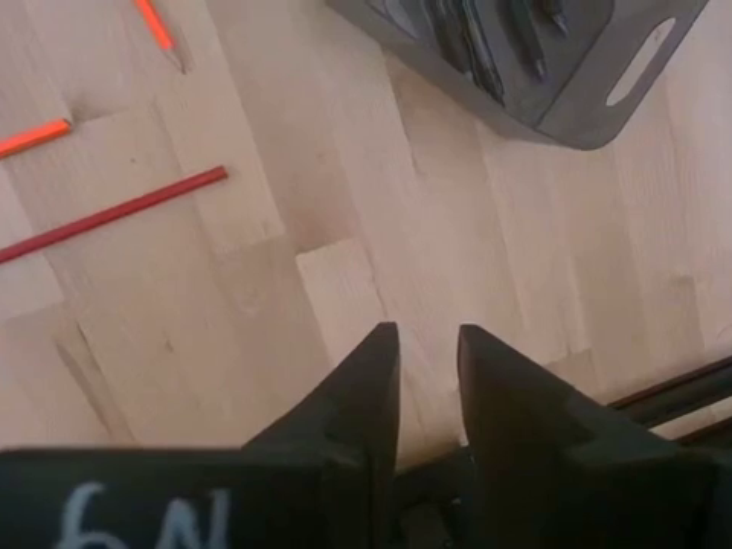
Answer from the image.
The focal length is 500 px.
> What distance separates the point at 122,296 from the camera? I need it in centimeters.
32 centimeters
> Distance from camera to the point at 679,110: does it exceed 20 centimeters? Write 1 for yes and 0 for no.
1
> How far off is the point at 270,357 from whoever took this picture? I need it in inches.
13 inches
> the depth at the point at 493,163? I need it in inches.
13 inches
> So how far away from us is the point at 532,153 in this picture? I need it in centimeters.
34 centimeters
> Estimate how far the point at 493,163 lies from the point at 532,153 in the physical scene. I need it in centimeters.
3 centimeters
